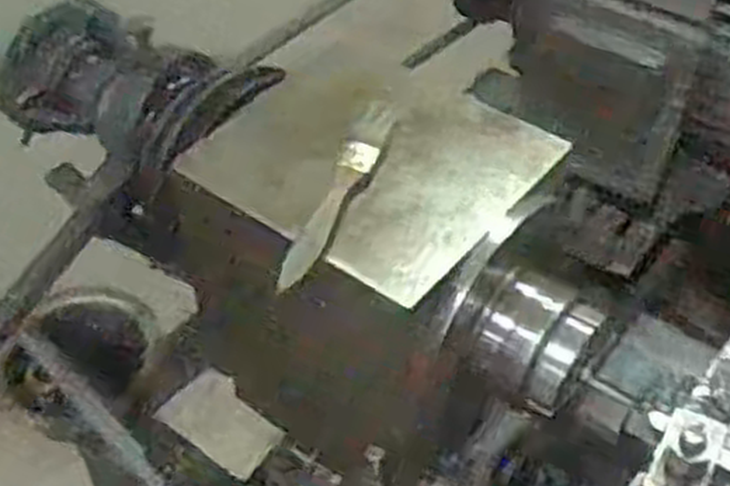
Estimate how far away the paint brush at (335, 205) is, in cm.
55.1
